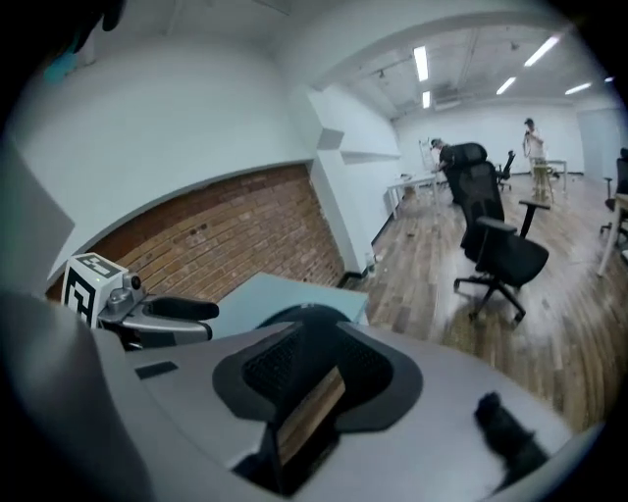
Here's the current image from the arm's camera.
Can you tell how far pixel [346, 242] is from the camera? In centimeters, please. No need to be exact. Approximately 159 centimeters
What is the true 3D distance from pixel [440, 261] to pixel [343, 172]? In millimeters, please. Approximately 1486 millimeters
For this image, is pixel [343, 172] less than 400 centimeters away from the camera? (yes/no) Yes
